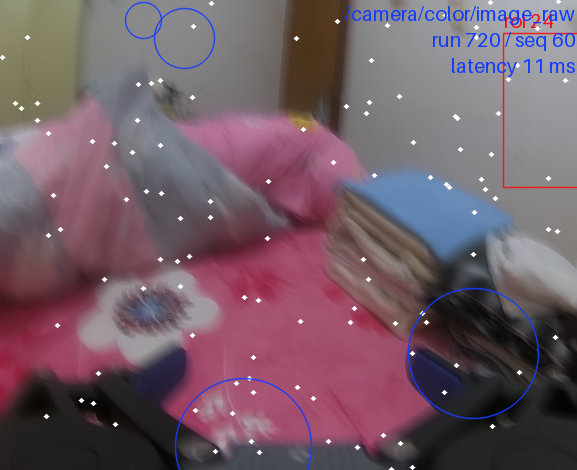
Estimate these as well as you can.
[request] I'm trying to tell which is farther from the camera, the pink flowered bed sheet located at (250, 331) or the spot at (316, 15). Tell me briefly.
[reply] Farther: the spot at (316, 15)
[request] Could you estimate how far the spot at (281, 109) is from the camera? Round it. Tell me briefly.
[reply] The depth is 289 cm.
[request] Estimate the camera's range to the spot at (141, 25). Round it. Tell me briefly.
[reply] Maybe 209 cm.
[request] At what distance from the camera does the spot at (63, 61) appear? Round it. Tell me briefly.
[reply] 160 cm, roughly.
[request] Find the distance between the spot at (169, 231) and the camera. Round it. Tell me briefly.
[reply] It's about 63 cm away.
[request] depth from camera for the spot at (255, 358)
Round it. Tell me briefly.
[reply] Somewhere near 45 cm.
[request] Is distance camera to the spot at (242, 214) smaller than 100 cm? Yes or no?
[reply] Yes.
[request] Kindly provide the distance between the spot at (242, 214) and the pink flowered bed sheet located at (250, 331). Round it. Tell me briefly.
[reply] ~26 cm
